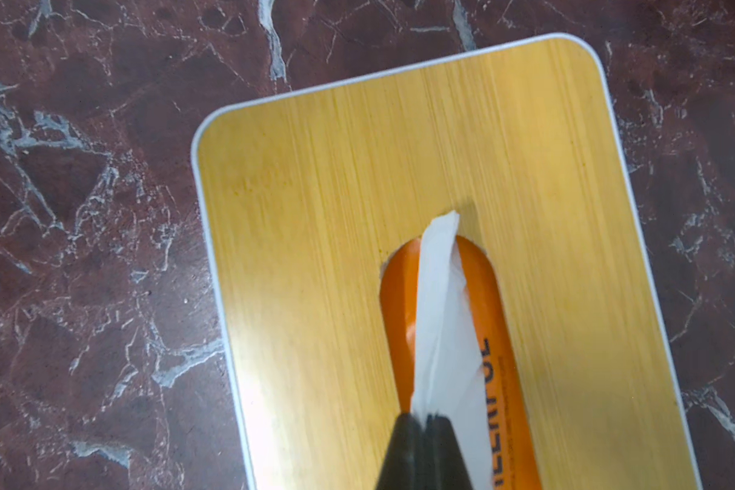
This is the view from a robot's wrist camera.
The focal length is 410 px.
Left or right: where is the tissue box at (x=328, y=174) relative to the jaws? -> left
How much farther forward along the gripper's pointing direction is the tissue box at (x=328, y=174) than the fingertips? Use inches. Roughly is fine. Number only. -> 2
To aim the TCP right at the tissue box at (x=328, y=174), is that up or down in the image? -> up
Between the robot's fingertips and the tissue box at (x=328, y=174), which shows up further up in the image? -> the tissue box at (x=328, y=174)
